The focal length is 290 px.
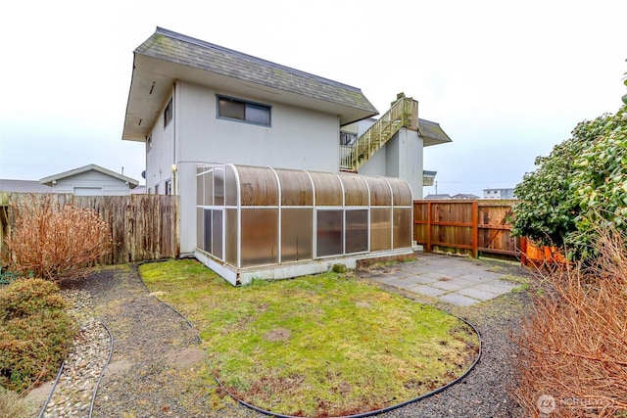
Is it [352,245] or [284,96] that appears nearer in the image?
[352,245]

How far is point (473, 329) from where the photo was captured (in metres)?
4.14

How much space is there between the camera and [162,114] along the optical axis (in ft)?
36.8

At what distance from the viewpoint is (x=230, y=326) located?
163 inches

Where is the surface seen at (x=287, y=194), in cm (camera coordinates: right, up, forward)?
(-62, 35, 684)

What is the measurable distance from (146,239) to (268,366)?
23.0 feet

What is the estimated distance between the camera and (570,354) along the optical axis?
1553mm

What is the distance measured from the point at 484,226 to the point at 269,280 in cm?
750

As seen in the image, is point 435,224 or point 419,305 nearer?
point 419,305

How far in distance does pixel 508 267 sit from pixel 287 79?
30.1 feet

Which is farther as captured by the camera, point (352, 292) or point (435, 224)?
point (435, 224)

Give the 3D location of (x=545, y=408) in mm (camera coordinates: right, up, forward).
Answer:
(1495, -1289, 1848)

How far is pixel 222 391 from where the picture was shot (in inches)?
106

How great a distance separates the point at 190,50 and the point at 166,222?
501 cm

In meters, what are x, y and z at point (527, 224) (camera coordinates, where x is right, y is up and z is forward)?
(4.74, -0.35, 6.34)

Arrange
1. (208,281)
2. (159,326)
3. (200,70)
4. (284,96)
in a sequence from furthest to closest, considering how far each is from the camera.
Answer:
1. (284,96)
2. (200,70)
3. (208,281)
4. (159,326)

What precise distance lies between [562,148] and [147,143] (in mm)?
17355

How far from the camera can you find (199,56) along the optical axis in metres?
8.08

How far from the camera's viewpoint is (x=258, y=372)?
299 centimetres

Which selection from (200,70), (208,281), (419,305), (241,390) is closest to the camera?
(241,390)

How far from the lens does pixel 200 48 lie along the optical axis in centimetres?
839

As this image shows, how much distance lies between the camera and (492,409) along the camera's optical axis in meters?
2.49

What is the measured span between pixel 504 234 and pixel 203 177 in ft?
31.1
